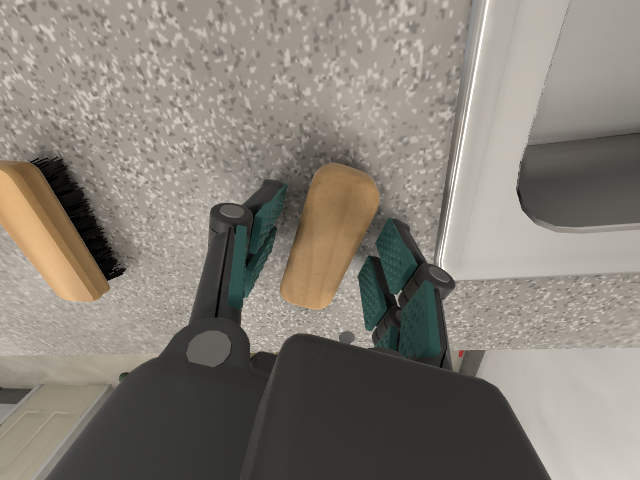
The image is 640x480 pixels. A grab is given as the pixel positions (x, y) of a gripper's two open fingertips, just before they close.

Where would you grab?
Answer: [[282, 217], [366, 243]]

